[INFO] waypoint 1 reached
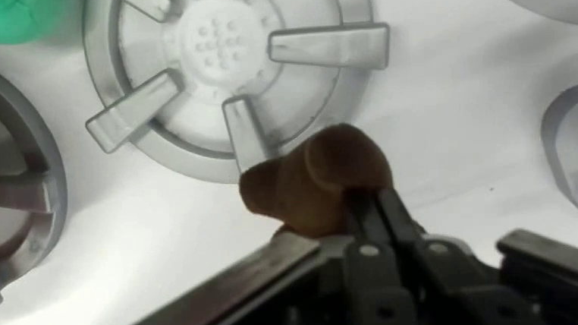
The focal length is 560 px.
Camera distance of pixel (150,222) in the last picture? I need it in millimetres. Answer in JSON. {"value_mm": 292}
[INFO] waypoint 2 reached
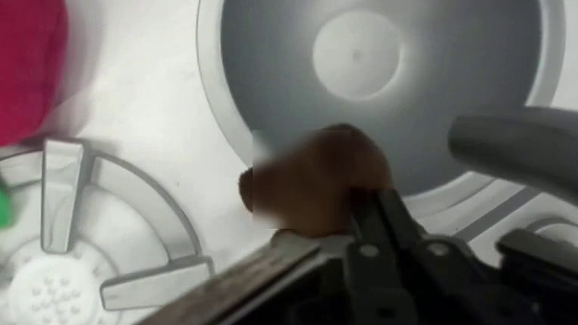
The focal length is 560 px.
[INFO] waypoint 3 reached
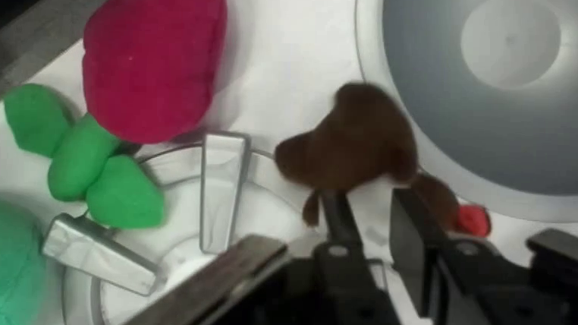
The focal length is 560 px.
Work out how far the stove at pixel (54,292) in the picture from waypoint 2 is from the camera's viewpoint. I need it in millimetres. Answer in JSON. {"value_mm": 245}
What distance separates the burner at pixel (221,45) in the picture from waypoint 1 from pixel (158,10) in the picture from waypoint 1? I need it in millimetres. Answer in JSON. {"value_mm": 31}
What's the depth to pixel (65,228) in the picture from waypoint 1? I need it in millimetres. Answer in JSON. {"value_mm": 302}
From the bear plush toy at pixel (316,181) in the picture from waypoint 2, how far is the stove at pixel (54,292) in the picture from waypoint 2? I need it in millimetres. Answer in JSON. {"value_mm": 147}
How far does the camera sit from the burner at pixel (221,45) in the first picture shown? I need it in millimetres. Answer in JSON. {"value_mm": 248}
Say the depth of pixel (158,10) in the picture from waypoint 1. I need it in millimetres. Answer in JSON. {"value_mm": 238}
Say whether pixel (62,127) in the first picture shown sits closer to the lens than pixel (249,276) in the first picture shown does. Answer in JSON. {"value": false}
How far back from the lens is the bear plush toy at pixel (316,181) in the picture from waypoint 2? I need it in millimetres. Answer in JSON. {"value_mm": 166}
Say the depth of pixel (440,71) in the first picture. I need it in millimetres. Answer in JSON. {"value_mm": 244}
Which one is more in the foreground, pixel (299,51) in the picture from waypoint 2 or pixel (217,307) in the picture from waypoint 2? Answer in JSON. {"value": "pixel (217,307) in the picture from waypoint 2"}
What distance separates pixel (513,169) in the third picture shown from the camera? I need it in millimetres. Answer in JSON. {"value_mm": 228}
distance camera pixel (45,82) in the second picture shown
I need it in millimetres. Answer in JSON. {"value_mm": 220}
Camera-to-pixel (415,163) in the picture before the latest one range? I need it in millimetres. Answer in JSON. {"value_mm": 254}
